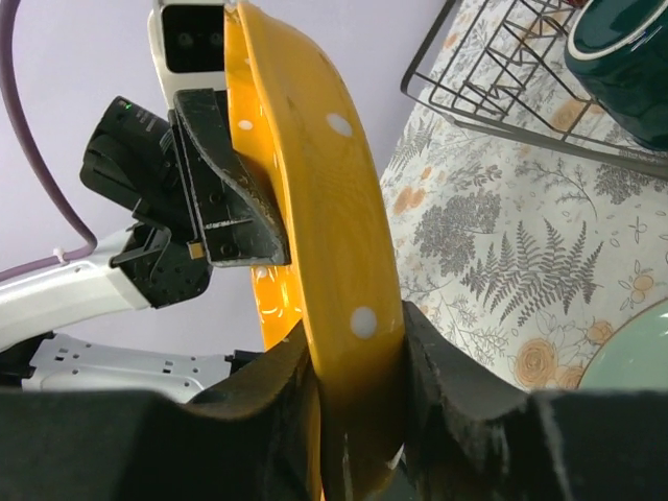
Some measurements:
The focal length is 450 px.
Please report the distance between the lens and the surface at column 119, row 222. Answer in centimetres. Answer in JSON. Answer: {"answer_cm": 75.7}
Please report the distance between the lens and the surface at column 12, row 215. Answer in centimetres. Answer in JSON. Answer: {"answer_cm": 71.5}
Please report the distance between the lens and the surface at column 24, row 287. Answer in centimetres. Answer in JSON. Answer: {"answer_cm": 39.9}
